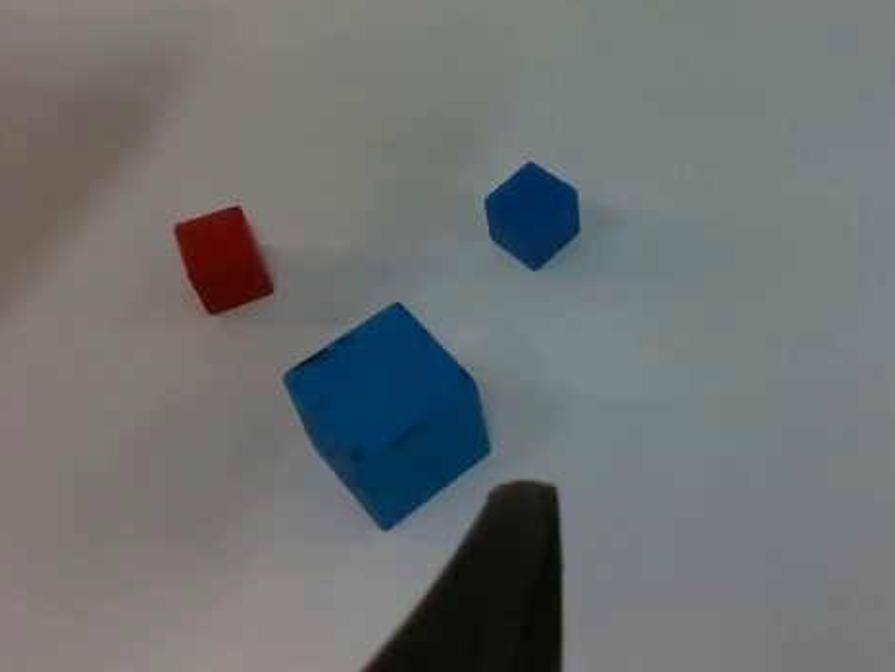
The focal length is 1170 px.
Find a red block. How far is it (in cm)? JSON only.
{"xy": [224, 260], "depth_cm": 47.5}
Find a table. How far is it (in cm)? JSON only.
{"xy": [865, 35], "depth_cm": 59.4}
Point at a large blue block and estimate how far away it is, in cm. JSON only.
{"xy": [387, 413], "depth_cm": 40.0}
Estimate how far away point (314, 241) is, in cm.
51.7
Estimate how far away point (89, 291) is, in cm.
50.3
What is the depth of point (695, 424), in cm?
44.9
